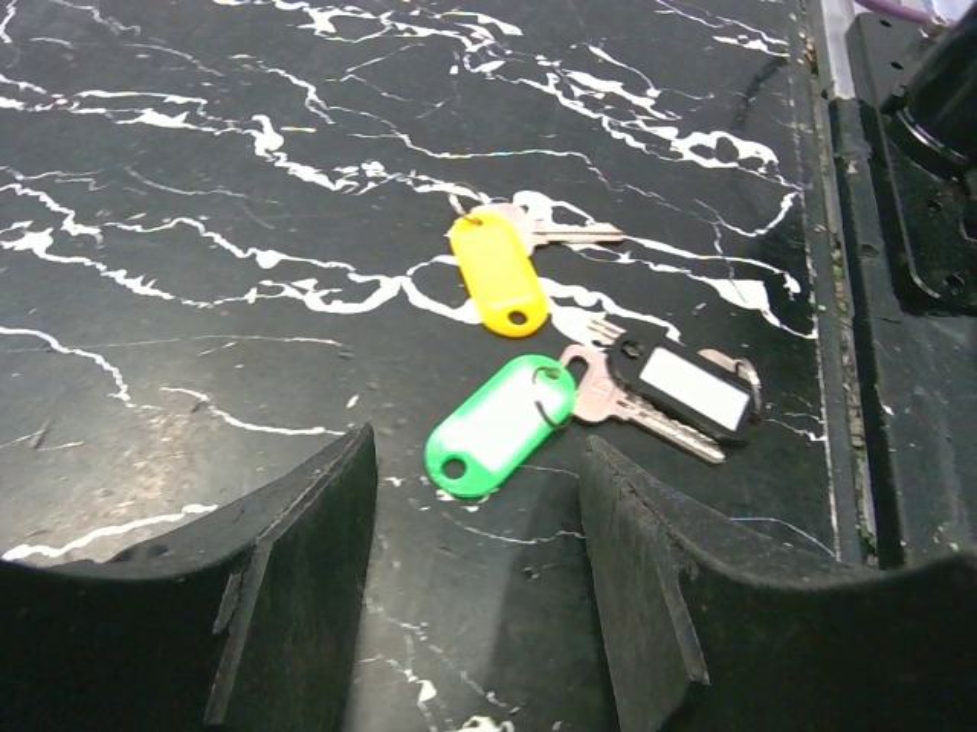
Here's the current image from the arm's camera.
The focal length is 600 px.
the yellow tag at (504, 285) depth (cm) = 19
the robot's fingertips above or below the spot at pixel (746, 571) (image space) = above
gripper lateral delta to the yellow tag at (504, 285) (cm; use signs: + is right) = +1
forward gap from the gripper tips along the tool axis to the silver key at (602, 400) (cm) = 2
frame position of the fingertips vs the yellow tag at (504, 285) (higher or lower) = lower
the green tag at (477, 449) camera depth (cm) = 16
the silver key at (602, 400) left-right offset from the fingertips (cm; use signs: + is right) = +4
